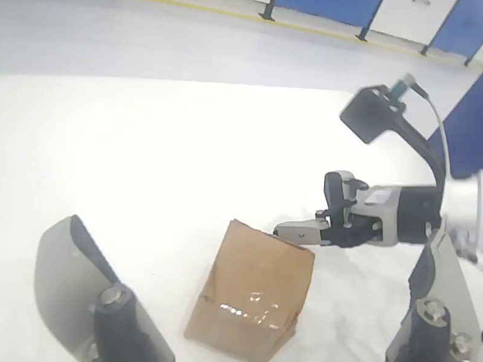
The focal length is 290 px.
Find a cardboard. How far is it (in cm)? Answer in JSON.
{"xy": [253, 296], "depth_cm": 21.8}
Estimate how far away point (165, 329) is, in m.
0.261
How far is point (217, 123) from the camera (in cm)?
48.8
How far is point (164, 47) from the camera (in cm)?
195.2
